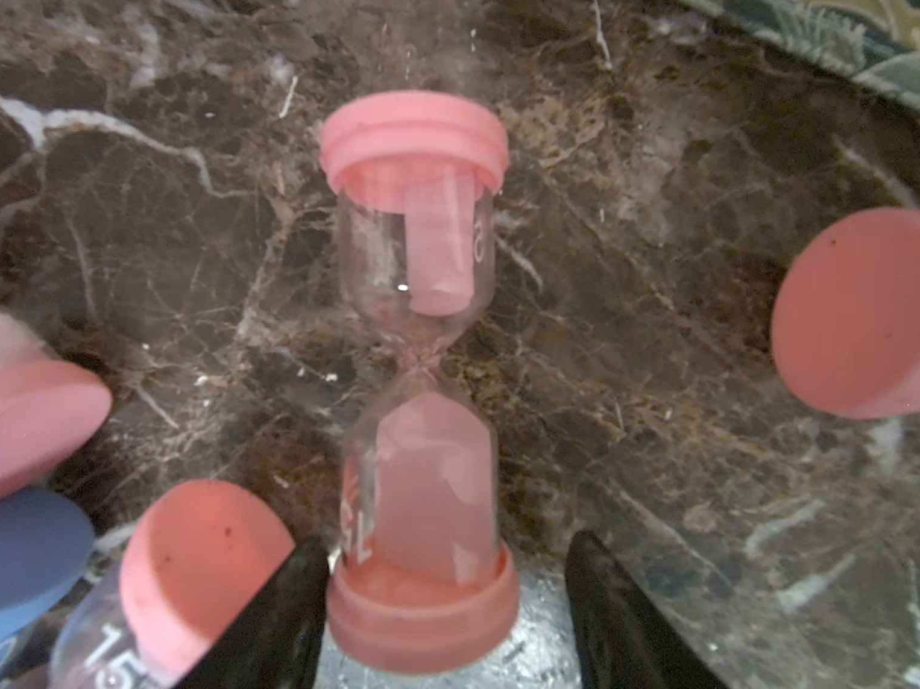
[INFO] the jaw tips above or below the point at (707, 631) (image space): Above.
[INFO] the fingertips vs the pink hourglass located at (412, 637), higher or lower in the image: Higher.
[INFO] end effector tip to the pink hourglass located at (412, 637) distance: 22 mm.
